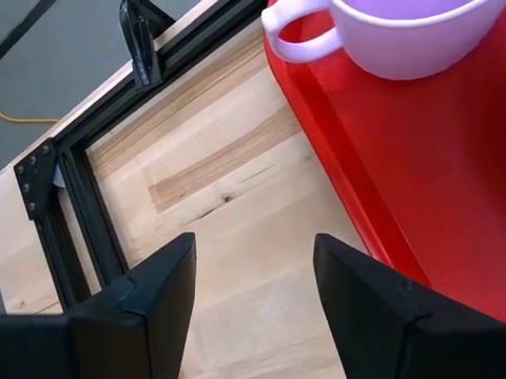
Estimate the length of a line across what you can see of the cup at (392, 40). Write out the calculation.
Real size ≈ 10.4 cm
Edges: (269, 40), (480, 40)
Size in the image = 480 - 269 = 211 px
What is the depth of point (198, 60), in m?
0.28
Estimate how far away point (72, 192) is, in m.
0.32
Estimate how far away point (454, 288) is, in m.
0.20
